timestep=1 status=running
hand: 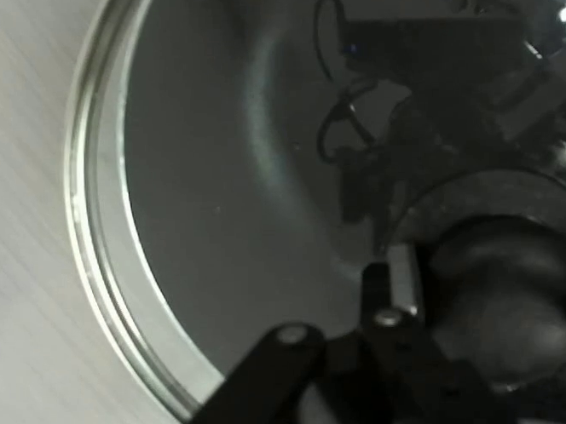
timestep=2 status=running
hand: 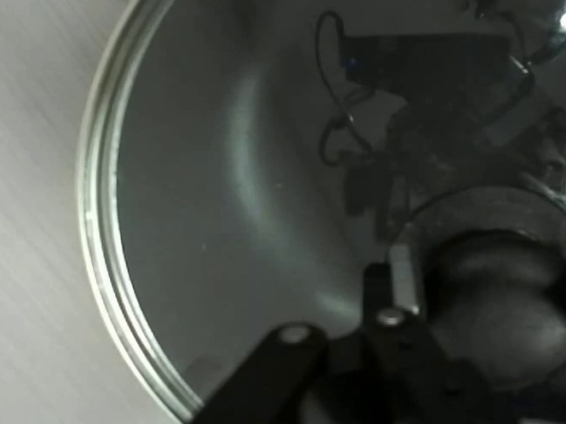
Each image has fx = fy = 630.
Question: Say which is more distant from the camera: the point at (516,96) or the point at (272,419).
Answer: The point at (516,96)

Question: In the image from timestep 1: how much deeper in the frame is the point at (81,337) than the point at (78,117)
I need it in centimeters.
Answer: 20.2 cm

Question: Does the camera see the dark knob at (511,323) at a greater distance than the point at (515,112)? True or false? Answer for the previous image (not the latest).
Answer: False

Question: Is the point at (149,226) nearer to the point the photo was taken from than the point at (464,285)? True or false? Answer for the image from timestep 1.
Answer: False

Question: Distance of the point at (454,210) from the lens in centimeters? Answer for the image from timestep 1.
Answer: 15.5 cm

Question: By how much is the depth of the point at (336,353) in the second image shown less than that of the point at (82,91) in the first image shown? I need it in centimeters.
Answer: 7.8 cm

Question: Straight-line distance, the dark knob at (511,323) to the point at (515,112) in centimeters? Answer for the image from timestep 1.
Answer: 7.5 cm

